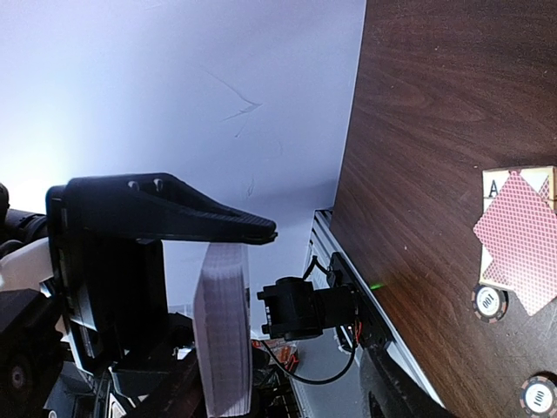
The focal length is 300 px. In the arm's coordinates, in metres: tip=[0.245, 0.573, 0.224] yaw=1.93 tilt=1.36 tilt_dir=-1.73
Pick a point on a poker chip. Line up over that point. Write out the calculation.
Poker chip: pixel (490, 302)
Going straight down, the gripper lands at: (287, 365)
Error right in the picture ≈ -0.069 m (measured in the arm's xy plane; from this camera angle, the point appears right of the landing spot)
Error up in the picture ≈ -0.021 m (measured in the arm's xy plane; from this camera angle, the point appears above the landing spot)
Picture right, in the arm's axes = (cos(yaw), sin(yaw)) = (cos(1.93), sin(1.93)) = (-0.352, 0.936)
Picture up, in the arm's axes = (-sin(yaw), cos(yaw)) = (-0.936, -0.352)
Move = error right · picture right + error up · picture up = -0.069 · (-0.352, 0.936) + (-0.021) · (-0.936, -0.352) = (0.044, -0.057) m
New position = tip + move = (0.245, 0.573) + (0.044, -0.057) = (0.289, 0.516) m
Length of the move = √(0.044² + (-0.057)²) = 0.072 m
Lined up to begin with (within 0.02 m)? 0.072 ≥ 0.02, so no
